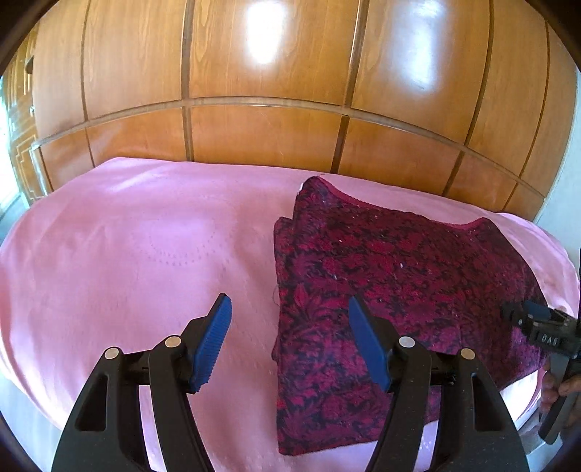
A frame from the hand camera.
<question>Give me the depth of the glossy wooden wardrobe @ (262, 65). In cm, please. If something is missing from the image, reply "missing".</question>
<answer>about 37.8 centimeters</answer>
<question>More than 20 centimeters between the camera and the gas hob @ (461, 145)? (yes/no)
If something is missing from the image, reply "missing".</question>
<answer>missing</answer>
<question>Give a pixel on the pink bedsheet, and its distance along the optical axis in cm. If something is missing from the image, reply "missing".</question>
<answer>(145, 232), 28.2 centimeters</answer>
